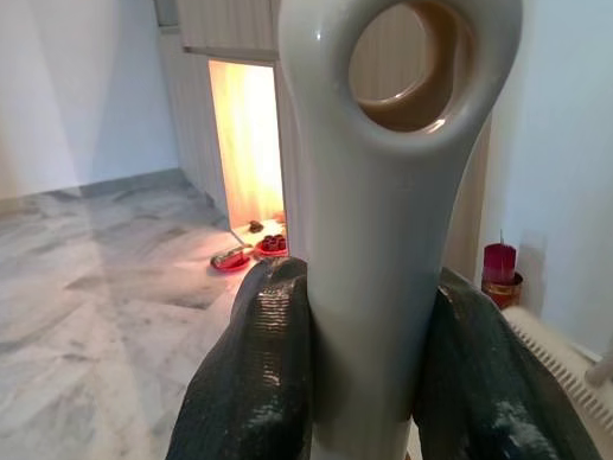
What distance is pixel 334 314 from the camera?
0.073 m

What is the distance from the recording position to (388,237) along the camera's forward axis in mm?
64

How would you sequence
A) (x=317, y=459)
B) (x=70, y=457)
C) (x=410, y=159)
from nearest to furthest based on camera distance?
(x=410, y=159), (x=317, y=459), (x=70, y=457)

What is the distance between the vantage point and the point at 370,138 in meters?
0.061

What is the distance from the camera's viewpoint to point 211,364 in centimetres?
7.3

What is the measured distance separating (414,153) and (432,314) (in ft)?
0.089

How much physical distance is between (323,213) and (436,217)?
0.052 feet

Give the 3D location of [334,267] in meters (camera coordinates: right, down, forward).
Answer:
(0.004, 0.005, 0.069)

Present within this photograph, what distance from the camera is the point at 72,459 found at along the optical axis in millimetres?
991

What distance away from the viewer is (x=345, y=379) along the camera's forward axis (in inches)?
3.10

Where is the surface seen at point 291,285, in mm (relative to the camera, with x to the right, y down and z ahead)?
(-2, 9, 76)

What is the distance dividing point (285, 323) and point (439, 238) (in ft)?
0.083

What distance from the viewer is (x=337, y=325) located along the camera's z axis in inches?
2.91

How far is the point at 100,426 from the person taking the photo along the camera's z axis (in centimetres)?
106.8

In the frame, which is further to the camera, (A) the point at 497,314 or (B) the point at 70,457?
(B) the point at 70,457

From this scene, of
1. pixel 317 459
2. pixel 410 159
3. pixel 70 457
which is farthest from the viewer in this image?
pixel 70 457

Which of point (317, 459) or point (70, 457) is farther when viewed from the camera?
point (70, 457)

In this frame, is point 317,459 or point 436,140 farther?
point 317,459

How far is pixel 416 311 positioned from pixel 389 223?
1.6 cm

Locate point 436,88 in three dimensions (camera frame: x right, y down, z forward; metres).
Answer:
(0.018, -0.019, 0.065)

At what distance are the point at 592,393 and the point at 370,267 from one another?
0.515 metres

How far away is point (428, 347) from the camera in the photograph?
0.073 m
